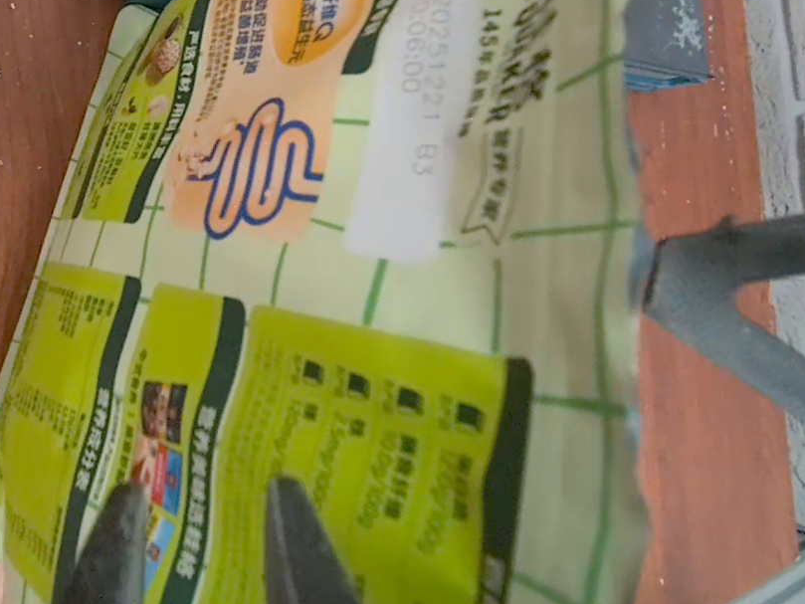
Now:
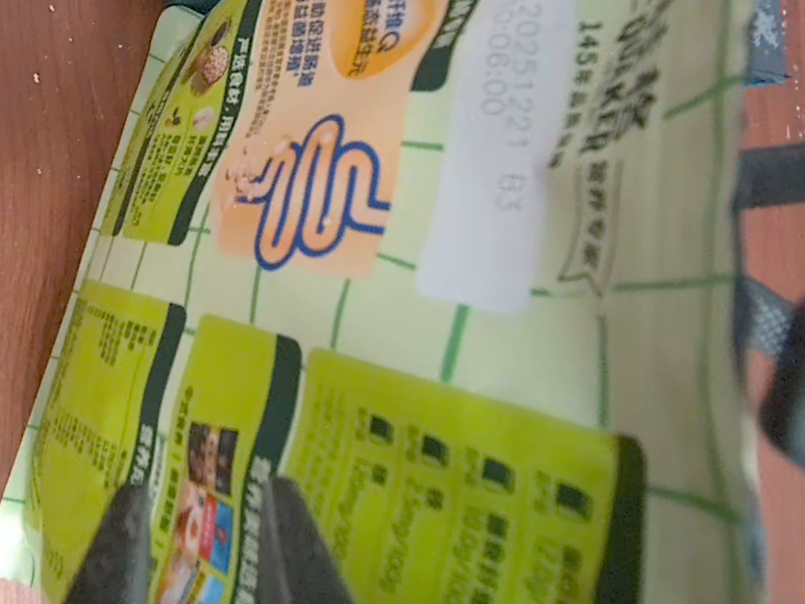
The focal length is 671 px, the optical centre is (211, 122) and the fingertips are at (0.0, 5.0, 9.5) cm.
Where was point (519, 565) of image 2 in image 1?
[426, 476]
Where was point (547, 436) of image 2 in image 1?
[450, 364]
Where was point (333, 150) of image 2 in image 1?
[275, 129]
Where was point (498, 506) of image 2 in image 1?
[409, 428]
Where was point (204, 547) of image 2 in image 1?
[156, 493]
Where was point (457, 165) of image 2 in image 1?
[380, 138]
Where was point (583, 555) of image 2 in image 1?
[474, 460]
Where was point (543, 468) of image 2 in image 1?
[447, 391]
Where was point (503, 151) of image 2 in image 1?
[419, 124]
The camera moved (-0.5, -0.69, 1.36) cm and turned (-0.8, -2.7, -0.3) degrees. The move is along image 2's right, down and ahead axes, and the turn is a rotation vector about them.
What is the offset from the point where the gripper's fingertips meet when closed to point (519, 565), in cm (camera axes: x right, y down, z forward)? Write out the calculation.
Match in image 1: (426, 476)
Lens distortion: small
Corrected for the turn = (426, 476) rotated by (0.8, 2.7, 0.3) degrees = (458, 471)
Shift in y = 471 - 565 = -94 px
Pixels from centre = 471 - 122 = 349 px
Depth = (focal length × move down - pixels from centre × move ahead) / shift = (671 × (-0.69) - 349 × 1.36) / (-94) = (-462.99 - 474.64) / (-94) = -937.63 / (-94) = 10.0 cm
Right of the camera ≈ 4.6 cm
Down from the camera ≈ 6.2 cm
Offset = (right, down, depth) - fingertips = (4.6, 6.2, 10.0) - (0.0, 5.0, 9.5) = (4.6, 1.2, 0.5) cm
Between the fingers? maybe
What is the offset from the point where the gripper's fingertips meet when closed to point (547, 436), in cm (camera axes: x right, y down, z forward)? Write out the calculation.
Match in image 1: (450, 364)
Lens distortion: small
Corrected for the turn = (450, 364) rotated by (0.8, 2.7, 0.3) degrees = (484, 359)
Shift in y = 359 - 436 = -77 px
Pixels from centre = 359 - 122 = 237 px
Depth = (focal length × move down - pixels from centre × move ahead) / shift = (671 × (-0.69) - 237 × 1.36) / (-77) = (-462.99 - 322.32) / (-77) = -785.31 / (-77) = 10.2 cm
Right of the camera ≈ 5.1 cm
Down from the camera ≈ 4.5 cm
Offset = (right, down, depth) - fingertips = (5.1, 4.5, 10.2) - (0.0, 5.0, 9.5) = (5.1, -0.5, 0.7) cm
Between the fingers? no
